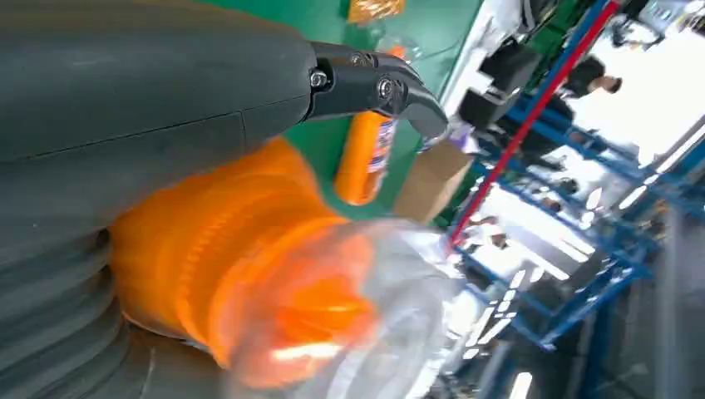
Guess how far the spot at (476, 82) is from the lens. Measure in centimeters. 94.2 cm
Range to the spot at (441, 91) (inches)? 35.3 in
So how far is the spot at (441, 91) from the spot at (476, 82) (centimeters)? 12.1 cm
